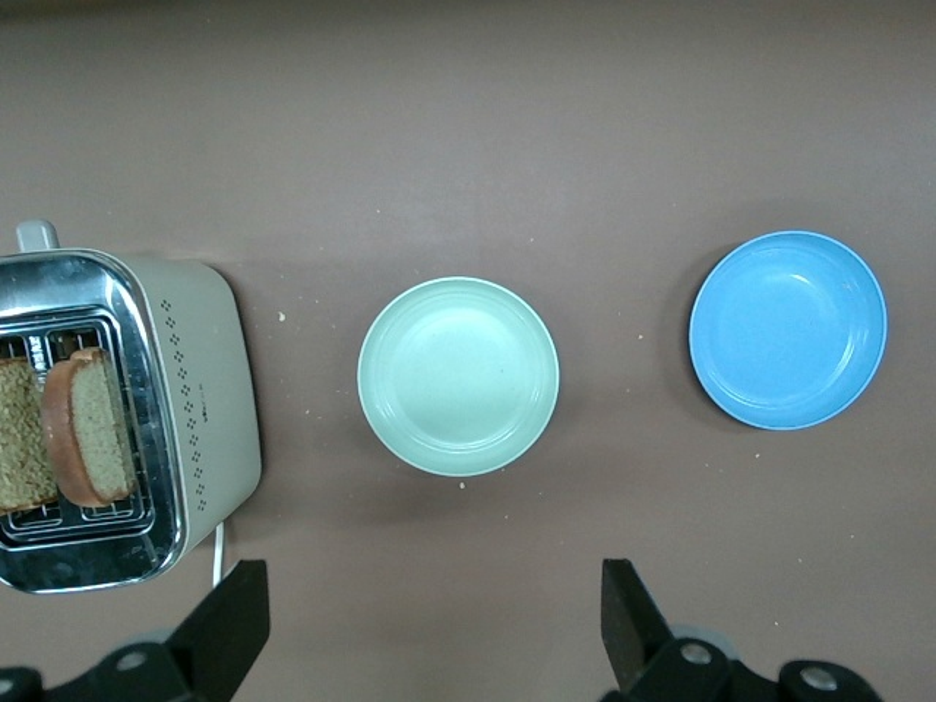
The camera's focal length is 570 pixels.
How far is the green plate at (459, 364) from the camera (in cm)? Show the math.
Physical span ≈ 19.9 cm
Opposite edges: (458, 278), (458, 476)
Span in the image = 476 − 278 = 198 px
Distance from the camera = focal length × physical span / span in the image = 570 × 19.9 / 198 = 57.3 cm
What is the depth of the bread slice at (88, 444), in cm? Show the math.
Physical span ≈ 10.3 cm
Opposite edges: (71, 356), (100, 505)
Span in the image = √((100 − 71)² + (505 − 356)²) = 152 px
Distance from the camera = focal length × physical span / span in the image = 570 × 10.3 / 152 = 38.6 cm
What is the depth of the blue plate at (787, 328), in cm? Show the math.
Physical span ≈ 19.8 cm
Opposite edges: (787, 231), (787, 429)
Span in the image = 429 − 231 = 198 px
Distance from the camera = focal length × physical span / span in the image = 570 × 19.8 / 198 = 57.0 cm
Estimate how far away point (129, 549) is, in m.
0.416
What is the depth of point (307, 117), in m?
0.557
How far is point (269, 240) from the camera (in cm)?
56.9
